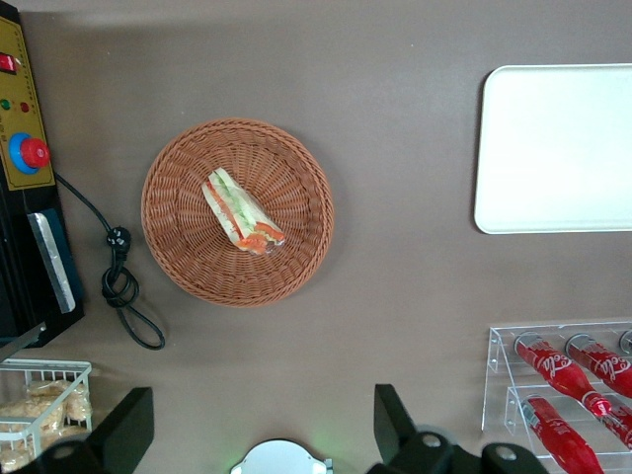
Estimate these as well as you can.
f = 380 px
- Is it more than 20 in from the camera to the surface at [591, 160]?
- yes
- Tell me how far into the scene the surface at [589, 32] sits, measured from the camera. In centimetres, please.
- Depth: 58.7 cm.
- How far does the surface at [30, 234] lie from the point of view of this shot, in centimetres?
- Estimated at 53.1 cm.
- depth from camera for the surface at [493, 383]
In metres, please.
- I'd say 0.705 m.
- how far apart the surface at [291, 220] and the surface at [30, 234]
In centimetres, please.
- They're about 37.2 cm apart.
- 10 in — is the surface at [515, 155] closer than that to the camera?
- no
